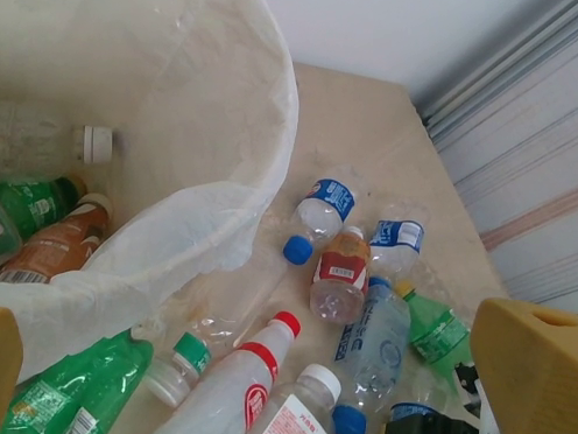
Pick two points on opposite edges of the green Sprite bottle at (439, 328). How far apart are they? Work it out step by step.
Physical size: about 6.1 cm
Edges: (416, 349), (455, 315)
Apparent size = sqrt((455 - 416)^2 + (349 - 315)^2) = 52 px
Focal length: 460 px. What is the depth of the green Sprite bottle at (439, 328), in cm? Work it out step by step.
Distance = focal length * physical size / apparent size = 460 * 6.1 / 52 = 54.0 cm
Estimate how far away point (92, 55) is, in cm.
33.8
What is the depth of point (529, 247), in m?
0.743
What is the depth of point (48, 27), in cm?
33.1
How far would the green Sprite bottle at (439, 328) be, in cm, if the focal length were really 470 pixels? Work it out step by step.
Distance = focal length * physical size / apparent size = 470 * 6.1 / 52 = 55.1 cm
